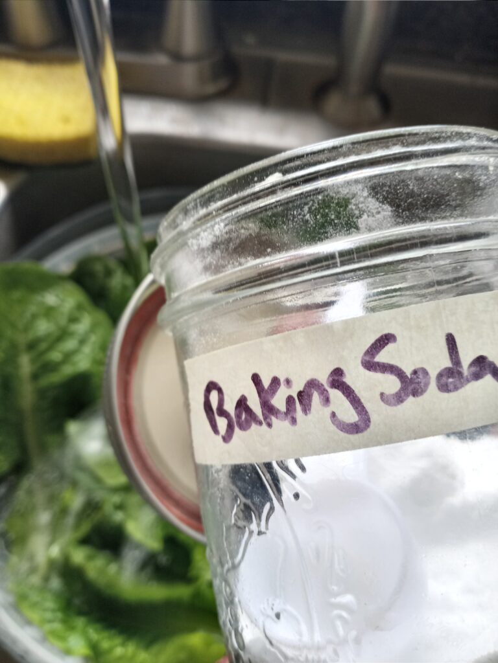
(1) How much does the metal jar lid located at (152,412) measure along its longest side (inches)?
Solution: About 2.5 inches.
